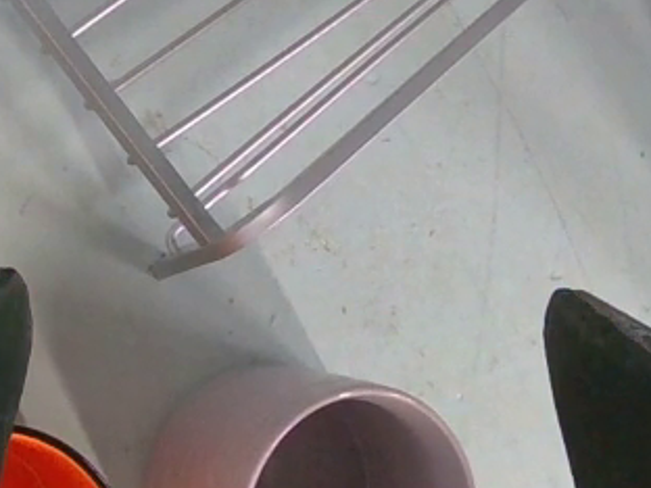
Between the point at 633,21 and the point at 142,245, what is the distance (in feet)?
1.032

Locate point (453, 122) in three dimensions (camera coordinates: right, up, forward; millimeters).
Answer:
(62, 60, 439)

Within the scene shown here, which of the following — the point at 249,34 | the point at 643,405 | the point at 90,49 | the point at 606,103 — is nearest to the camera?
the point at 643,405

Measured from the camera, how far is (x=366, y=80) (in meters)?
0.417

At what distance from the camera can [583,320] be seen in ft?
0.435

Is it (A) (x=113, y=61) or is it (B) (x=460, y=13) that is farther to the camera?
(B) (x=460, y=13)

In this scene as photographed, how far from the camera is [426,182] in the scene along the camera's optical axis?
427mm

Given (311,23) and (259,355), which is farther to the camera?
(311,23)

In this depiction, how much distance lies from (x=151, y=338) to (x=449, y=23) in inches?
8.54

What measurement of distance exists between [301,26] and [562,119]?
155 mm

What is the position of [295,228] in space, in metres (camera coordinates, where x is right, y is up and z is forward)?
(-0.014, 0.007, 0.391)

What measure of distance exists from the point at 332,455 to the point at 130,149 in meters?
0.157

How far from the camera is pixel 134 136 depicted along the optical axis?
292 mm

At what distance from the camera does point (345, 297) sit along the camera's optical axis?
1.310 ft

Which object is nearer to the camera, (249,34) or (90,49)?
(90,49)

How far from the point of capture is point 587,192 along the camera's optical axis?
18.70 inches

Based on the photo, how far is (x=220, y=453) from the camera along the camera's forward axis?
11.79 inches

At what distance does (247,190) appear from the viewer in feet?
1.256

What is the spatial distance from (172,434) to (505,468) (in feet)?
0.561

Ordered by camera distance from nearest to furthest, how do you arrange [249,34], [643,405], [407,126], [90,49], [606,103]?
[643,405] → [90,49] → [249,34] → [407,126] → [606,103]

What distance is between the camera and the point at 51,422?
33.4cm

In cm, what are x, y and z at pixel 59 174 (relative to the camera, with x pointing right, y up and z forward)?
(-10.4, 2.7, 34.6)

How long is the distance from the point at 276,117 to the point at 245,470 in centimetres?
17.1
